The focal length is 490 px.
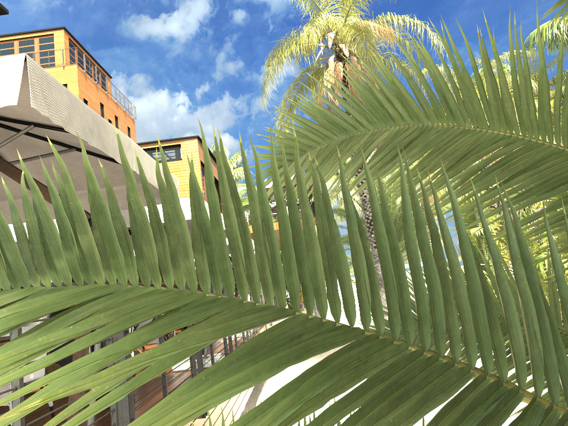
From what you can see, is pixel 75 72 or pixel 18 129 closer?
pixel 18 129

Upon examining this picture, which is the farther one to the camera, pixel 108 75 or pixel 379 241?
pixel 108 75

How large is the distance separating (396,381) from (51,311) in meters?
0.42

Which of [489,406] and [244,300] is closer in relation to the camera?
[489,406]

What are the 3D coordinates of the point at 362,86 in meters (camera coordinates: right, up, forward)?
(0.26, 0.39, 1.65)

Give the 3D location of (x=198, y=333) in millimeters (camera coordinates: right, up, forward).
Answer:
(-87, -133, 501)

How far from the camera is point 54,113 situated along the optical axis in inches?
82.6

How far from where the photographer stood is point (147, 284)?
0.68 m

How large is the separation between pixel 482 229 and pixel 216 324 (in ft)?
28.8

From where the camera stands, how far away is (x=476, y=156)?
1.28 m

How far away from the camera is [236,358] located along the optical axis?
51 centimetres

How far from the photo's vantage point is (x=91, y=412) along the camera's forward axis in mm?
474

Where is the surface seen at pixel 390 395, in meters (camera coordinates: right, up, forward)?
(0.10, -0.19, 0.48)

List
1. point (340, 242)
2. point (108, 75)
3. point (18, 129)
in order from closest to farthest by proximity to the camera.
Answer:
point (340, 242), point (18, 129), point (108, 75)

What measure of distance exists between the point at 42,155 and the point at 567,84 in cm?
337

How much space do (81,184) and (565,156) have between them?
3852mm

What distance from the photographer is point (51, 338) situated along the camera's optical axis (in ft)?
1.73

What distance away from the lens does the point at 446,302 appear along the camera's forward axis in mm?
604

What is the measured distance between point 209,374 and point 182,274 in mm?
211

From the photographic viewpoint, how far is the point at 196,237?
720 millimetres

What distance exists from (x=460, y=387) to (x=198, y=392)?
0.86ft

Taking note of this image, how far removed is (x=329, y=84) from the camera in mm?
15656

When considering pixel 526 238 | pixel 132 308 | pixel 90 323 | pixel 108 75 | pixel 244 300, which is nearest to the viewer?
pixel 90 323
